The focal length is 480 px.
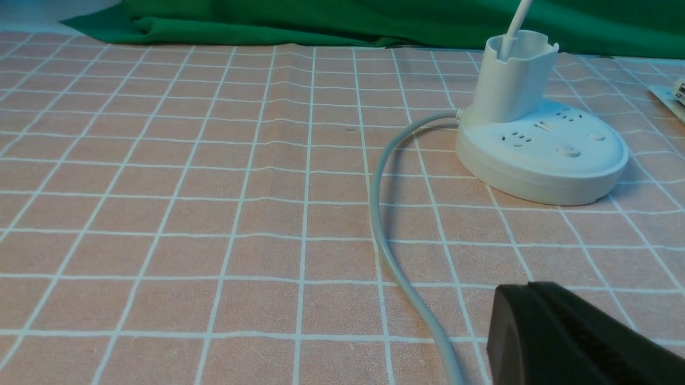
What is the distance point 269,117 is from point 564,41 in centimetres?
41.1

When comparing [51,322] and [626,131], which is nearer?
[51,322]

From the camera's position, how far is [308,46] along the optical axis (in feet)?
2.09

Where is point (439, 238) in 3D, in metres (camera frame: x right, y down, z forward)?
(0.067, 0.028, 0.344)

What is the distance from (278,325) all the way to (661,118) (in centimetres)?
45.7

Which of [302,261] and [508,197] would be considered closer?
[302,261]

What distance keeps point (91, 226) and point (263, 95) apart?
23.8 centimetres

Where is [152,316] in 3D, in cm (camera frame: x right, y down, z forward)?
(-11.1, 6.8, 28.0)

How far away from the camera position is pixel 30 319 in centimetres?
27.5

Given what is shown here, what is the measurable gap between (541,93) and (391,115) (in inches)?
5.57

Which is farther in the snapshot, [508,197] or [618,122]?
[618,122]

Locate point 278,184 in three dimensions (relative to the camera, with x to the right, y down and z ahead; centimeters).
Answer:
(-5.3, -1.1, 38.7)

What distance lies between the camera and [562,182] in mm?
365

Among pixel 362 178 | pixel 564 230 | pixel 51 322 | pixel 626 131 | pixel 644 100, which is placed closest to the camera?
pixel 51 322

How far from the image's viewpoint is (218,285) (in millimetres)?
301

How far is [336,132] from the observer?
459 millimetres

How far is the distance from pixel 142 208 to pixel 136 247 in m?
0.04

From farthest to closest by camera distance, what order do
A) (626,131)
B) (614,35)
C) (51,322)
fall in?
(614,35) → (626,131) → (51,322)

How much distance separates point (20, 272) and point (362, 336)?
0.22 metres

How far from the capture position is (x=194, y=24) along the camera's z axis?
0.62m

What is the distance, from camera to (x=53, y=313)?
27.9cm

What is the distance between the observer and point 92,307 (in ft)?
0.93

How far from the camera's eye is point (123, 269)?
0.31m
